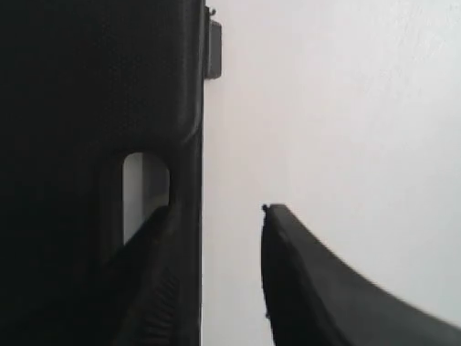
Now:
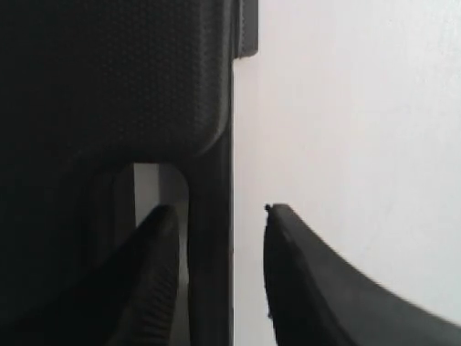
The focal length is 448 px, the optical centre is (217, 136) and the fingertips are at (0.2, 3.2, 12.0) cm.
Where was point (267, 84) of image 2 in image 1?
[230, 100]
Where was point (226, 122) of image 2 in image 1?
[199, 123]
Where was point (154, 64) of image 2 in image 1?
[146, 77]
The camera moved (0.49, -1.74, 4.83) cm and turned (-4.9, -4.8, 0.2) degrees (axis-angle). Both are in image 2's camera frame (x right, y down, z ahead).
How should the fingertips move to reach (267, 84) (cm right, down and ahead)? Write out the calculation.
In image 1: (230, 100)
Lens distortion: small
Corrected for the turn = (230, 100) rotated by (4.9, 4.8, -0.2) degrees = (268, 61)
Parallax in y = 61 - 84 = -23 px
Pixels from centre = 61 - 136 = -75 px
Depth = (focal length * move down - pixels from centre * move ahead) / parallax = (448 * (-1.74) - (-75) * 4.83) / (-23) = (-779.52 - (-362.25)) / (-23) = -417.27 / (-23) = 18.1 cm
Right of the camera = (x - centre x) * depth / focal length = (267 - 217) * 18.1 / 448 = 2.0 cm
Down from the camera = (y - centre y) * depth / focal length = (84 - 136) * 18.1 / 448 = -2.1 cm
Offset = (right, down, depth) - fingertips = (2.0, -2.1, 18.1) - (0.2, 3.2, 12.0) = (1.8, -5.3, 6.1) cm
Between the fingers? no
